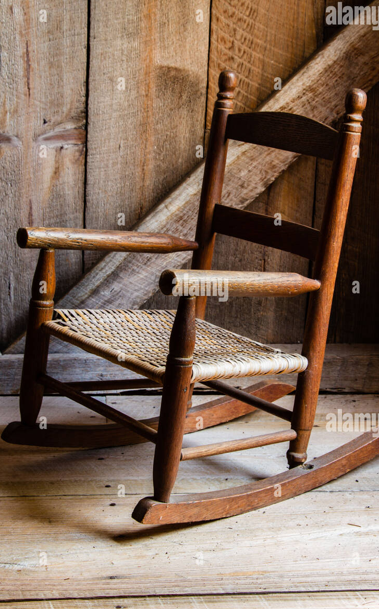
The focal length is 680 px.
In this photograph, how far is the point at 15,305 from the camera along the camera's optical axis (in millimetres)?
1955

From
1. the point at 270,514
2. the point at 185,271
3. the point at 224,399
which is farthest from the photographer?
the point at 224,399

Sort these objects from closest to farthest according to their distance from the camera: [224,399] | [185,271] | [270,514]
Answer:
[185,271] < [270,514] < [224,399]

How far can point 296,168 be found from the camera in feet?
6.59

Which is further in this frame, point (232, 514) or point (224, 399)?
point (224, 399)

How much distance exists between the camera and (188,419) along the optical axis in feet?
5.49

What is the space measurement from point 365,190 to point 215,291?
105cm

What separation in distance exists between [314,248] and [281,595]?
2.26 feet

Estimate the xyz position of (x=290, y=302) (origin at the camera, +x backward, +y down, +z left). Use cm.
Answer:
(-210, -1, -31)

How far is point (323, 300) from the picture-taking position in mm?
1419

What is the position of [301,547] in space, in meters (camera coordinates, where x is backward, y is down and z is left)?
(-1.27, 0.46, -0.21)

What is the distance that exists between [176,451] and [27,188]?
38.8 inches

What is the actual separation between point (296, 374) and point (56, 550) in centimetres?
111

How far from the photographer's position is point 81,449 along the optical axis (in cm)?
162

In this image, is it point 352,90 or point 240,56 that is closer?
point 352,90

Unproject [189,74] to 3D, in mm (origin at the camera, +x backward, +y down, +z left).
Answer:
(-1914, -644, 0)

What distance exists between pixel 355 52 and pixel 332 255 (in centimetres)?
78

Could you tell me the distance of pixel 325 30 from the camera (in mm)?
1934

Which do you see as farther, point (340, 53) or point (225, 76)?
point (340, 53)

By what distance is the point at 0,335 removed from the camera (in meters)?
1.97

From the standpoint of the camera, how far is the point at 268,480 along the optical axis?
4.61 ft

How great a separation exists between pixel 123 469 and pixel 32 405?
0.83 ft

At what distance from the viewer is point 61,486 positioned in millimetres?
1448
